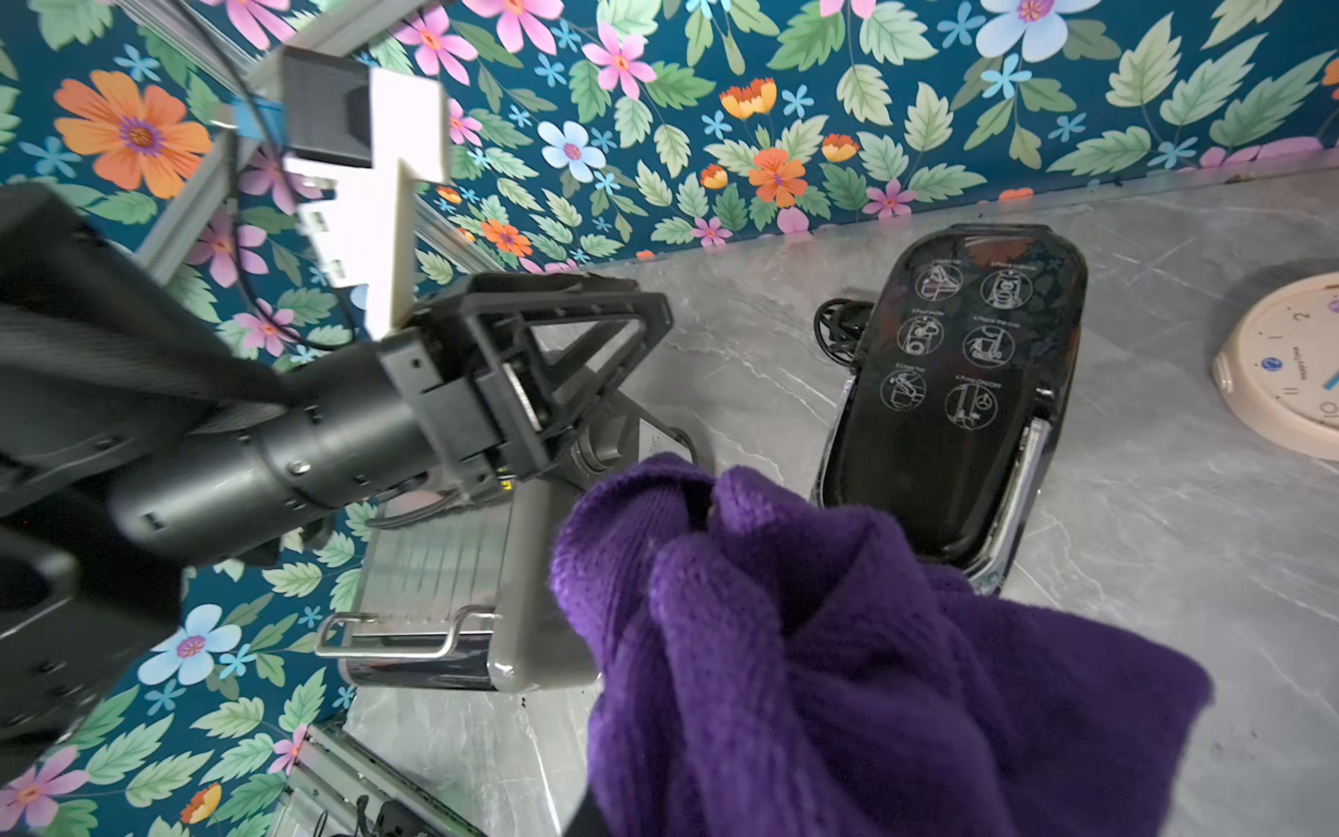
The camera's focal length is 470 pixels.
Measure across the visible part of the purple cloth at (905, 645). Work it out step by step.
Real span ≈ 10.5 cm
Endpoints: (590, 645), (1160, 645)
Span in the image = 1160 - 590 = 570 px
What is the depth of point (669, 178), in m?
0.619
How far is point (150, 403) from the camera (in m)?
0.141
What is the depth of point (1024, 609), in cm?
8.8
